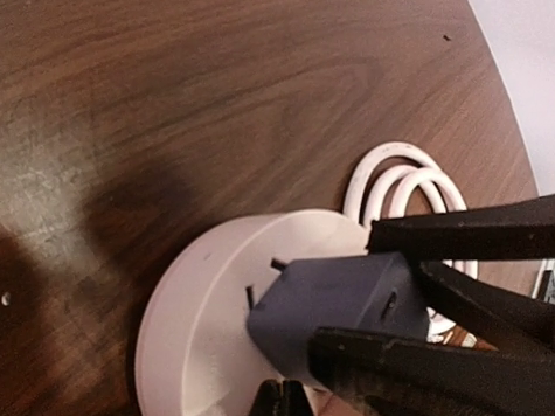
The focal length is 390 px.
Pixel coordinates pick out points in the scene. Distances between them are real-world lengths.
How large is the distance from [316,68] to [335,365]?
14.2 centimetres

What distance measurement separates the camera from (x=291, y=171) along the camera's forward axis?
0.157m

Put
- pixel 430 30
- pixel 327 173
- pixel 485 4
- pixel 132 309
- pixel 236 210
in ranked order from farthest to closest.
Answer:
1. pixel 485 4
2. pixel 430 30
3. pixel 327 173
4. pixel 236 210
5. pixel 132 309

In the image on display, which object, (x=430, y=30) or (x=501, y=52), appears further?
(x=501, y=52)

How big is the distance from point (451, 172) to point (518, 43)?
0.237 metres

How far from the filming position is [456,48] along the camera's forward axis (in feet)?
0.963

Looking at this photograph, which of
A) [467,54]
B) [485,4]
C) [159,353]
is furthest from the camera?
[485,4]

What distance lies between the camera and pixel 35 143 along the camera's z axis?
0.322ft

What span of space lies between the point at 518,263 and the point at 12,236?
1.252ft

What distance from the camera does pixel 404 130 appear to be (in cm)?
21.6

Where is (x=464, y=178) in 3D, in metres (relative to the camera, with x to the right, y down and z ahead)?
(0.134, -0.021, 0.260)

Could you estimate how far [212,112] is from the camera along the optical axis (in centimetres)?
13.7

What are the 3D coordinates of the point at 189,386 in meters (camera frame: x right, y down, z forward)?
(-0.020, 0.041, 0.083)

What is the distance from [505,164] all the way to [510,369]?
1.113ft

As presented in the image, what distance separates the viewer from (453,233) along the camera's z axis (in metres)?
0.079

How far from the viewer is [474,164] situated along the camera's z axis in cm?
27.6

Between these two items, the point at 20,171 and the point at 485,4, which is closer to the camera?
the point at 20,171

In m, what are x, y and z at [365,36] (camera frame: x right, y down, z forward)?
(0.050, -0.097, 0.205)

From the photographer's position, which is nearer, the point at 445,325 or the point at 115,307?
the point at 115,307

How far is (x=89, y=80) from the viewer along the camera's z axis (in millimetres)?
110

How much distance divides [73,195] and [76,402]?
0.201ft

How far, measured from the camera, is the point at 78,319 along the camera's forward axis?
0.330ft

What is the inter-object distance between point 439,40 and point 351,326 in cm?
27.7
